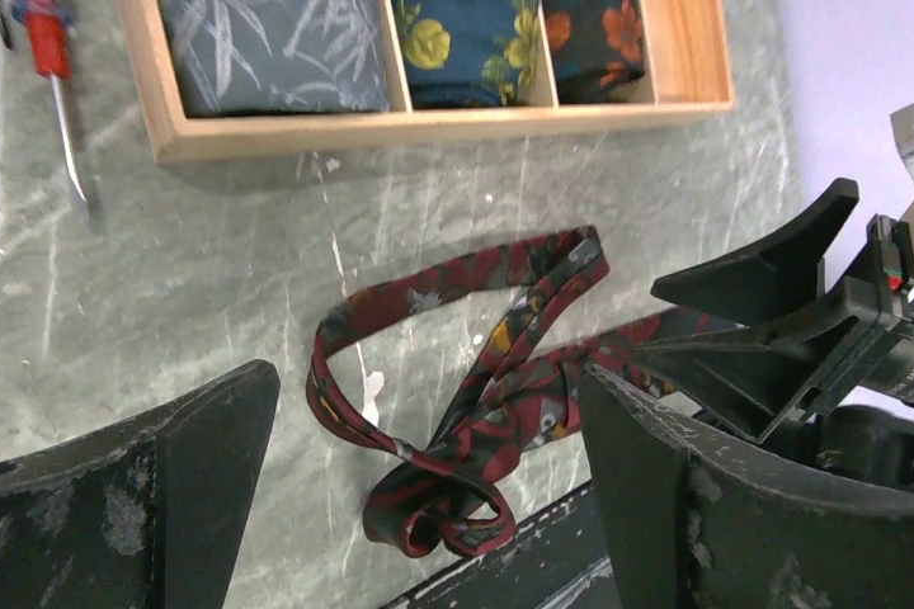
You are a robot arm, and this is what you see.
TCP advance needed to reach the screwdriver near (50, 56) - 13.6 centimeters
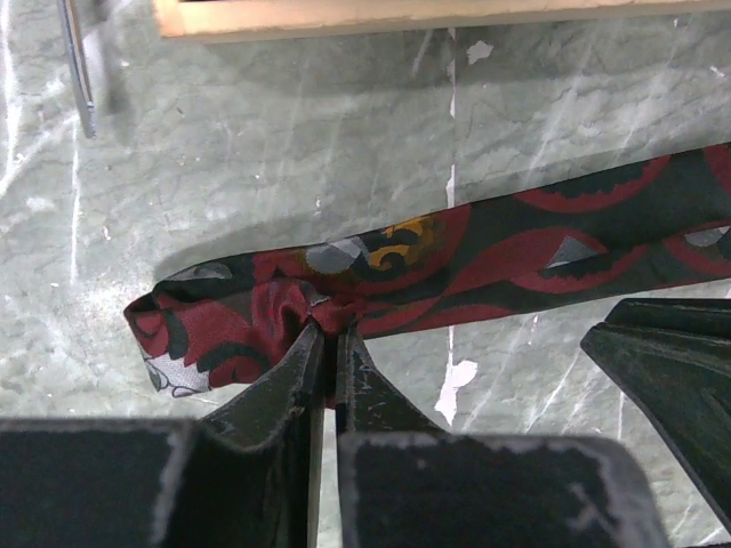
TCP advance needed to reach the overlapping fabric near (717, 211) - 5.2 centimeters
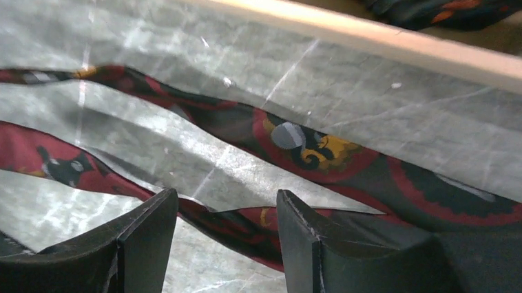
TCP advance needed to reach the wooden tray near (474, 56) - 1.5 centimeters
